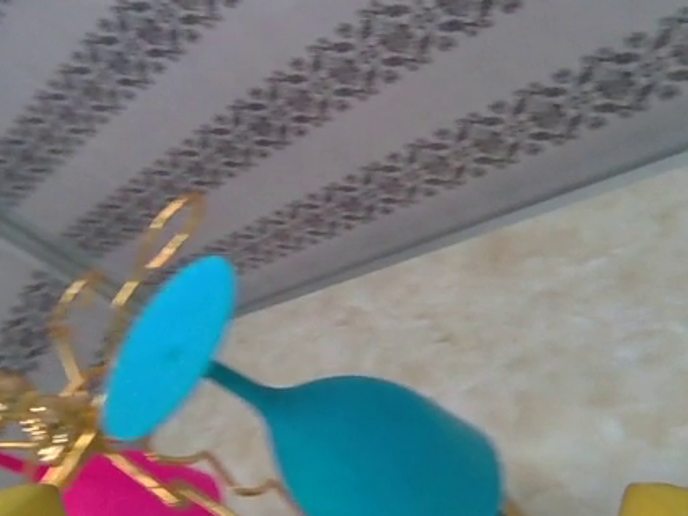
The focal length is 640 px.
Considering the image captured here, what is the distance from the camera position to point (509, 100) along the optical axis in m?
0.545

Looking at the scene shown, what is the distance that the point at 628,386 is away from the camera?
0.436 m

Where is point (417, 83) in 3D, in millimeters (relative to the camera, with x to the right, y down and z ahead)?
(63, -149, 554)

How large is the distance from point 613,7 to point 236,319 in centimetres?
62.7

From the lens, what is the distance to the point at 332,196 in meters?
0.703

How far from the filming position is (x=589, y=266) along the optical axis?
518mm

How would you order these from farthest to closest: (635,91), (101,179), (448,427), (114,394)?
1. (101,179)
2. (635,91)
3. (448,427)
4. (114,394)

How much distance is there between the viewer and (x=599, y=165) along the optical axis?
57.5 cm

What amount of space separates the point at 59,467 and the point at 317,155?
430 mm

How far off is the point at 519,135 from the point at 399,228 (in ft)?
0.627

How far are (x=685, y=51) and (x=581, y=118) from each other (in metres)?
0.093

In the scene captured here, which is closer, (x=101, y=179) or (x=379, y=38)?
(x=379, y=38)

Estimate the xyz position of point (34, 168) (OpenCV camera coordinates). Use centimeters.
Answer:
(-38.4, -11.1, 79.1)

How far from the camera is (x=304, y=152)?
2.157ft

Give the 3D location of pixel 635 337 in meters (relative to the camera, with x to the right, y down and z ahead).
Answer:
(0.207, 0.057, 0.453)

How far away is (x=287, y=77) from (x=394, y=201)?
0.589ft

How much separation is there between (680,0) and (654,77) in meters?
0.064

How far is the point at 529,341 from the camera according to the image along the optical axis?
51.9 centimetres

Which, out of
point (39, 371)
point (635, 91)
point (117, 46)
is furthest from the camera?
point (39, 371)

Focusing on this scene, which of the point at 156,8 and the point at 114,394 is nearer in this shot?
the point at 114,394

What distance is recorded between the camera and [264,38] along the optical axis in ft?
1.814

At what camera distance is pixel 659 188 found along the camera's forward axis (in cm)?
51.1

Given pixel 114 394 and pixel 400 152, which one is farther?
pixel 400 152
